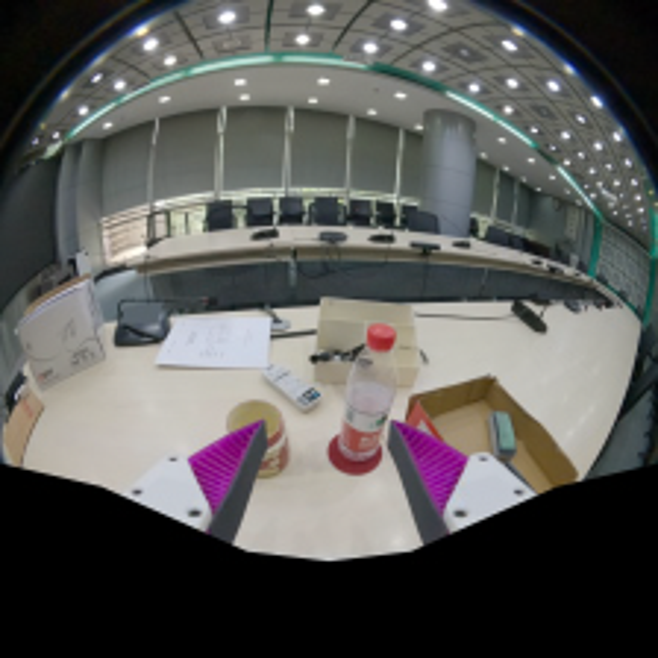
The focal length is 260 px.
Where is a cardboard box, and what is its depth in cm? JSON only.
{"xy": [456, 415], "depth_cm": 45.3}
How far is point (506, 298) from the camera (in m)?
2.819
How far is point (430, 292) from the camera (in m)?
2.317
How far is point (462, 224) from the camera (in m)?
3.680
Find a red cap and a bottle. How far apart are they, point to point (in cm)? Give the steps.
Red cap: pixel (380, 336), depth ≈ 25.5 cm
Bottle: pixel (374, 377), depth ≈ 26.9 cm
Offset in the image plane ≈ 4.5 cm
Depth offset = 26.9 - 25.5 = 1.4 cm
Distance = √(offset in the image plane² + depth offset²) = √(4.5² + 1.4²) = 4.7 cm
